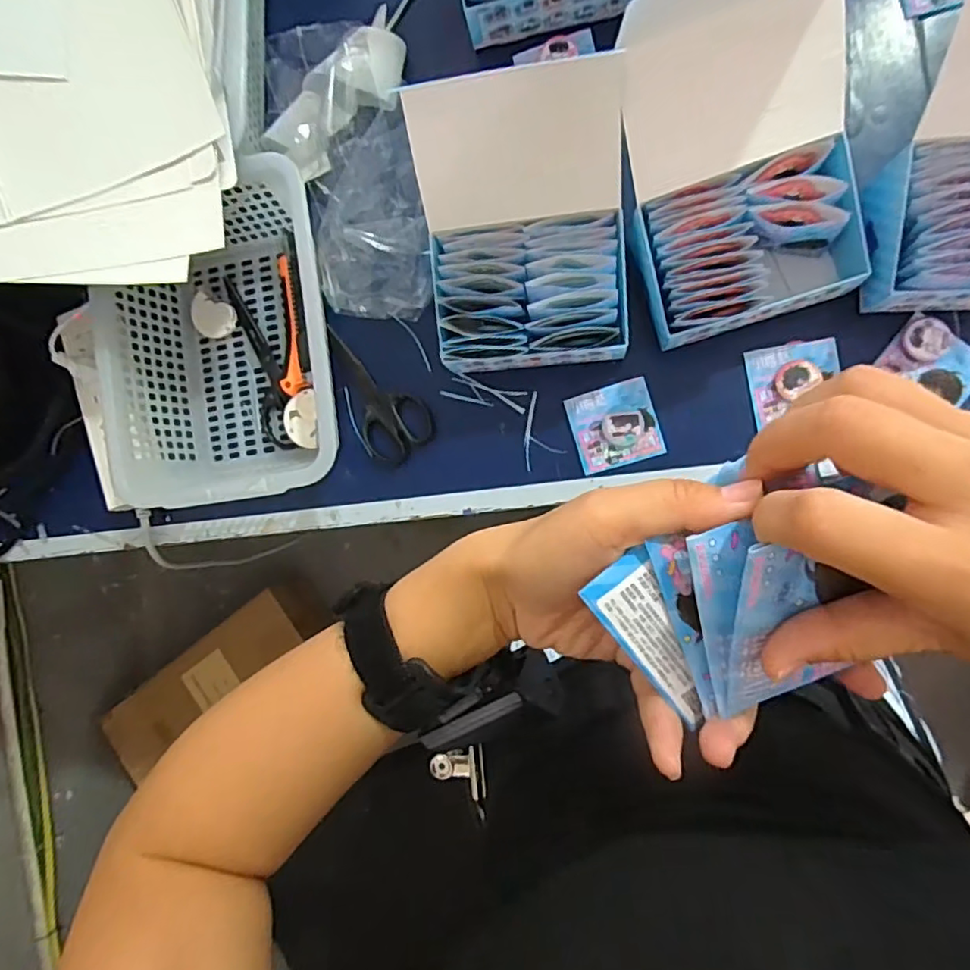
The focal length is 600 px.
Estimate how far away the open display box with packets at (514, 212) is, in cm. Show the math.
Edges: (514, 67), (514, 369)
True span: about 23.0 cm
Span in pixels = 369 - 67 = 302 px
Distance from the camera = focal length * true span / span in pixels = 600 * 23.0 / 302 = 45.7 cm
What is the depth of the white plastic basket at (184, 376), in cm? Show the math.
Edges: (245, 156), (243, 500)
True span: about 29.8 cm
Span in pixels = sqrt((245 - 243)^2 + (500 - 156)^2) = 344 px
Distance from the camera = focal length * true span / span in pixels = 600 * 29.8 / 344 = 52.0 cm
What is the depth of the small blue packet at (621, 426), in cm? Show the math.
Edges: (573, 439), (655, 414)
True span: about 7.2 cm
Span in pixels = sqrt((655 - 573)^2 + (439 - 414)^2) = 86 px
Distance from the camera = focal length * true span / span in pixels = 600 * 7.2 / 86 = 50.2 cm
